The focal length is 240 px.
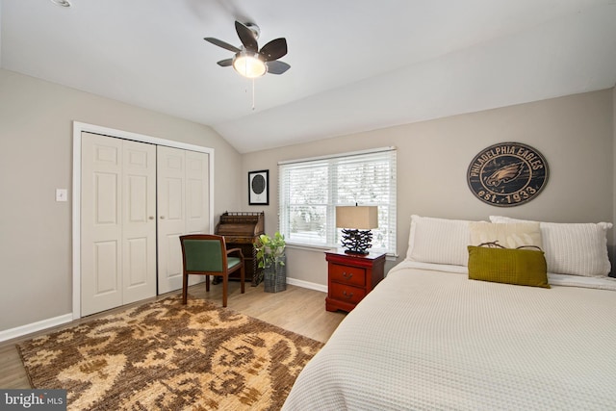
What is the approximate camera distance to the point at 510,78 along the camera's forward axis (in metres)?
2.14

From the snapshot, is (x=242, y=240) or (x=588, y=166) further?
(x=242, y=240)

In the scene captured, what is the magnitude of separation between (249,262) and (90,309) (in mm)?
1927

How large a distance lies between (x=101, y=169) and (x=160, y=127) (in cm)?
92

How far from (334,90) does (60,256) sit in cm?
342

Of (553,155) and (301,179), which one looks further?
(301,179)

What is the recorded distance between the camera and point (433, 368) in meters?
0.84

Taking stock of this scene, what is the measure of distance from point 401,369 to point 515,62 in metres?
2.52

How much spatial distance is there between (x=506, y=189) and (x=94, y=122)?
14.6 feet

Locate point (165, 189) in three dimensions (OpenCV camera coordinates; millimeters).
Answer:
(-1999, -229, 3422)

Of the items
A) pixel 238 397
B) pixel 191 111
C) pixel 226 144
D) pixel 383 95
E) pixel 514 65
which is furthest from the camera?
pixel 226 144

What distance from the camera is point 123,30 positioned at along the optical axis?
1797 millimetres

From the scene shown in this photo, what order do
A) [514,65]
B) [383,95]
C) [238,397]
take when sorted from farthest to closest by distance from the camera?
[383,95], [514,65], [238,397]

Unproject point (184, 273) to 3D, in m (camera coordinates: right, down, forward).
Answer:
(-1.51, 0.83, 2.99)

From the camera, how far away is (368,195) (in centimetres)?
316

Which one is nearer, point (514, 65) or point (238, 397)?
point (238, 397)

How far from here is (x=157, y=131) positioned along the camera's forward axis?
131 inches

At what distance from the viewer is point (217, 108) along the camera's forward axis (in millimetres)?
3227

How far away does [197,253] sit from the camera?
2.96 metres

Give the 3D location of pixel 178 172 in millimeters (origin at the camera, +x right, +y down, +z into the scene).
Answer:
(-1885, -476, 3562)

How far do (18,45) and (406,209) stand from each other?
3.83 meters

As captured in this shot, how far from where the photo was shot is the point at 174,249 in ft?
11.6

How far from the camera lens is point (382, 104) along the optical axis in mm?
2746
